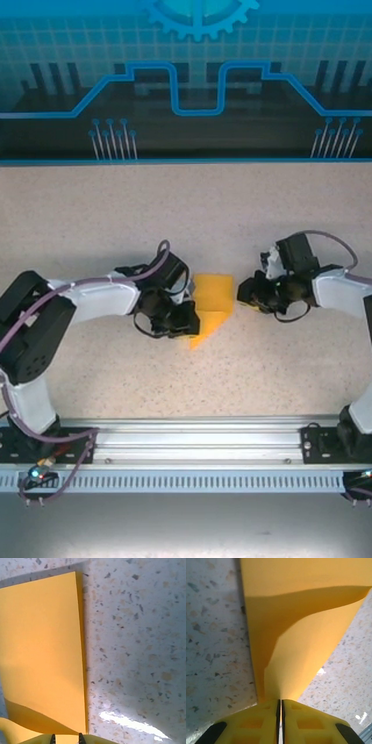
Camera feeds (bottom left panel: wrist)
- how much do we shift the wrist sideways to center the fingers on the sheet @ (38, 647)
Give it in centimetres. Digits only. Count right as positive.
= -1.9
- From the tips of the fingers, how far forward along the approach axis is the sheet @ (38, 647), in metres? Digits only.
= 0.060
